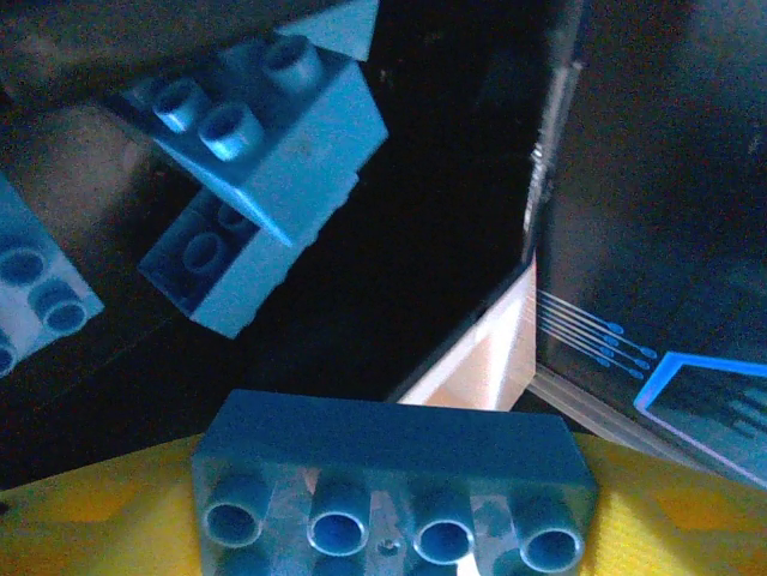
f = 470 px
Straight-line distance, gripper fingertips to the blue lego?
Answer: It's 0.9 inches.
